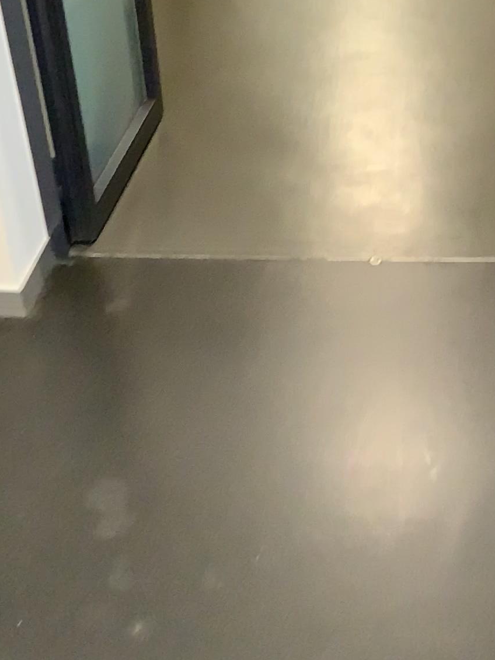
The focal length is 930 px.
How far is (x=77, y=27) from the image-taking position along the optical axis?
2.88 metres

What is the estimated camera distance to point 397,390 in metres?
2.13

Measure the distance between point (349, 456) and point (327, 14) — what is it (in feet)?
9.18

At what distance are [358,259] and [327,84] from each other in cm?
122

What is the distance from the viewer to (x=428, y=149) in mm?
3043

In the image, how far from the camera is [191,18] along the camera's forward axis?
422 centimetres

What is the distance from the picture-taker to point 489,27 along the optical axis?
3.93 metres

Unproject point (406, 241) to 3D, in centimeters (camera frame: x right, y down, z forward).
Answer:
(45, -25, 261)

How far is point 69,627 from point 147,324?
88 centimetres

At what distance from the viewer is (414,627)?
64.5 inches

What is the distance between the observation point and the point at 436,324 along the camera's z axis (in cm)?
231

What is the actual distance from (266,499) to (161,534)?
0.22 meters

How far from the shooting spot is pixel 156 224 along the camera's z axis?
9.10ft

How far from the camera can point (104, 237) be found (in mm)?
2744

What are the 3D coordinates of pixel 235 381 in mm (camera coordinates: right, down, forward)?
(-27, 119, 2190)

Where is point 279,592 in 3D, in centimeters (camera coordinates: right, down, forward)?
(6, 47, 172)

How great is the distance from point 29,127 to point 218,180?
73cm
